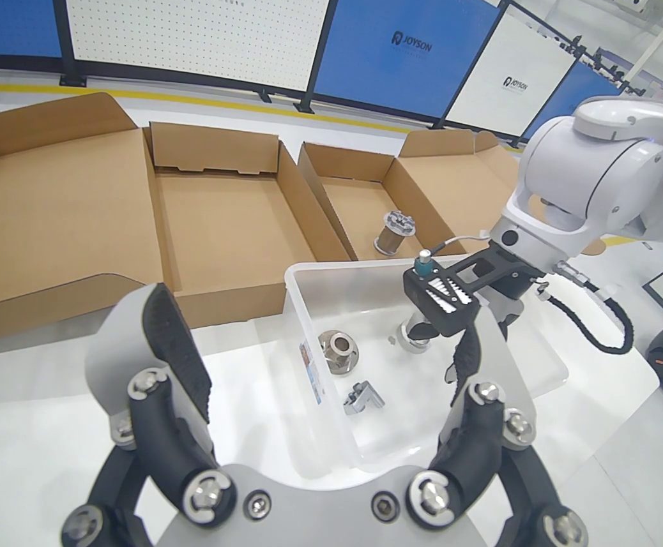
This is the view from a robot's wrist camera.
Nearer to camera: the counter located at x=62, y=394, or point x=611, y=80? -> The counter located at x=62, y=394.
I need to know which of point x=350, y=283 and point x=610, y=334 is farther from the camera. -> Point x=610, y=334.
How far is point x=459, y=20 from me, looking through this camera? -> ~203.7 cm.
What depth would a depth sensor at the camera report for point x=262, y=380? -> ~32.6 cm.
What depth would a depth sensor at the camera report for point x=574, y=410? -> ~43.9 cm.
